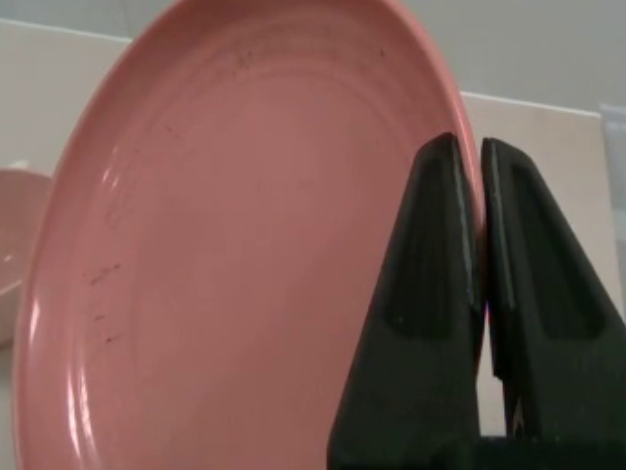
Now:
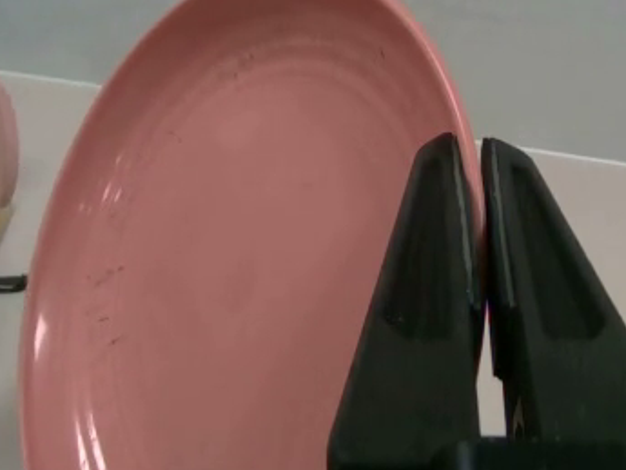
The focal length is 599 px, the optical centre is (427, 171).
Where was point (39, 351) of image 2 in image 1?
moved
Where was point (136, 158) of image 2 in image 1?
moved
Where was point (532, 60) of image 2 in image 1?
out of view
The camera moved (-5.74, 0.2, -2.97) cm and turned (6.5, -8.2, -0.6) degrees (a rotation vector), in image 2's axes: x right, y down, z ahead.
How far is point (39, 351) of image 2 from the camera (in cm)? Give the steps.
Match in image 1: it moved, so can't triangulate
Depth ~ 18.4 cm
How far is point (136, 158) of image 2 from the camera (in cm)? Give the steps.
Match in image 1: it moved, so can't triangulate
Depth ~ 19.5 cm
